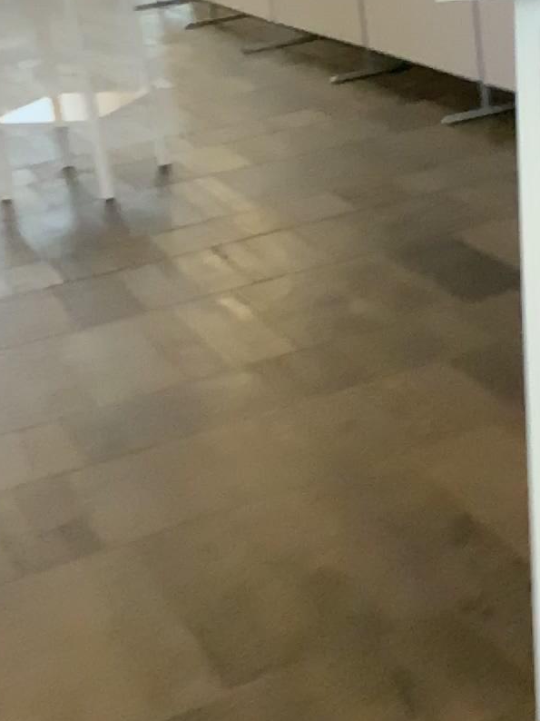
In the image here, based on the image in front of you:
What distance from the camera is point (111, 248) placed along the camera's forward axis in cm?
493

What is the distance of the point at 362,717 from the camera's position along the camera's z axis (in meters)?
2.43

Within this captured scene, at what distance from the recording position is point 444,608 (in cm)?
268

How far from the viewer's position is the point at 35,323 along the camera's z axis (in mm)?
4384

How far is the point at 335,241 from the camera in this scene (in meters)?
4.70

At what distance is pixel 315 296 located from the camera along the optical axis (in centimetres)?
428

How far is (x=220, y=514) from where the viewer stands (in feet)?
10.3

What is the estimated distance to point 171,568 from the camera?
9.69 feet
